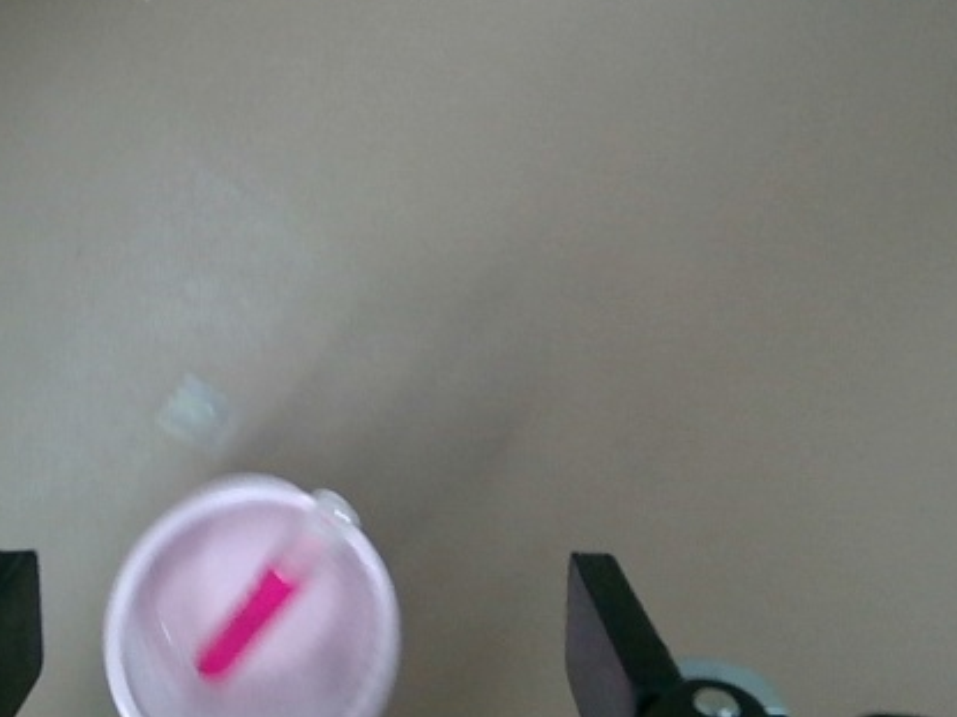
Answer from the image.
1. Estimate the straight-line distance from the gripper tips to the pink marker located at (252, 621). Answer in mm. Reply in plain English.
It measures 179 mm.
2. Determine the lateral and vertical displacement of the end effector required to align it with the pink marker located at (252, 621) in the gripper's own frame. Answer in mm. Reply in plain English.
Move the gripper 31 mm left and 92 mm down.
